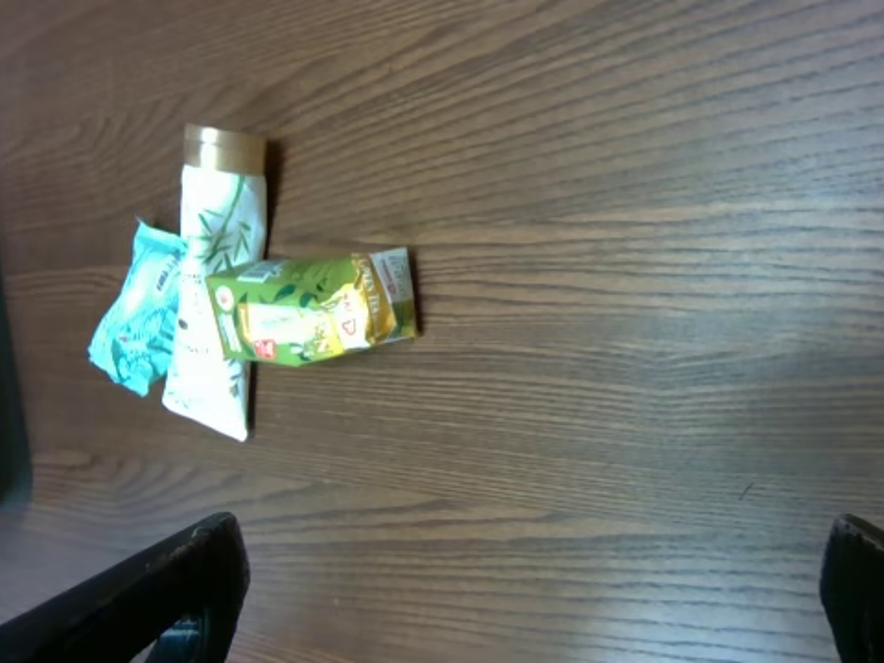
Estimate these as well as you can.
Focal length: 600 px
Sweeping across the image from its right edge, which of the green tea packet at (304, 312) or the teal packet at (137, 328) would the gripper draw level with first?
the green tea packet
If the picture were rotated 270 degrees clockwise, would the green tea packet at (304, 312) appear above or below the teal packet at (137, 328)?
above
